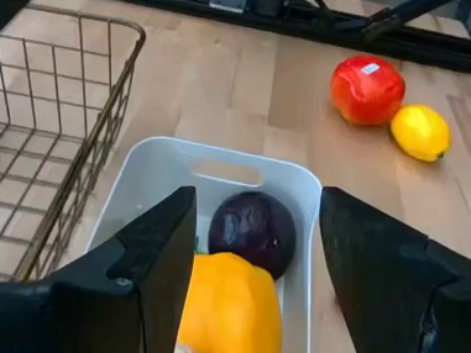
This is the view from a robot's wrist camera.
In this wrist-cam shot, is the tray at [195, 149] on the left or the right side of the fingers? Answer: left
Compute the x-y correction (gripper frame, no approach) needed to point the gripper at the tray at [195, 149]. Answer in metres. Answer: 0.032 metres to the left, 0.056 metres down
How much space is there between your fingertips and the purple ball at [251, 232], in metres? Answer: roughly 0.169 metres
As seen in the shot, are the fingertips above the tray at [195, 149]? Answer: no
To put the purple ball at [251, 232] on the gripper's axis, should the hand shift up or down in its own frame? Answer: down
